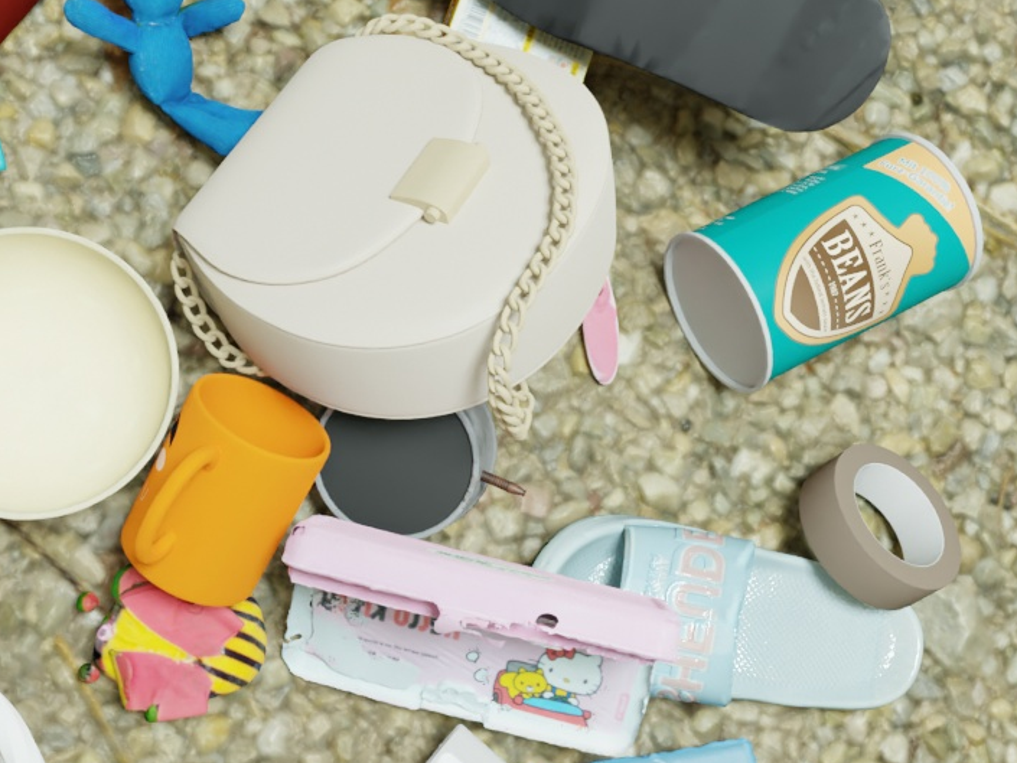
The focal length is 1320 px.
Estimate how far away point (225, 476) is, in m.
0.639
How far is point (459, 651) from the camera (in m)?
0.637
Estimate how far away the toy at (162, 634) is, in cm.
71.8
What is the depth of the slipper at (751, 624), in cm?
74.7
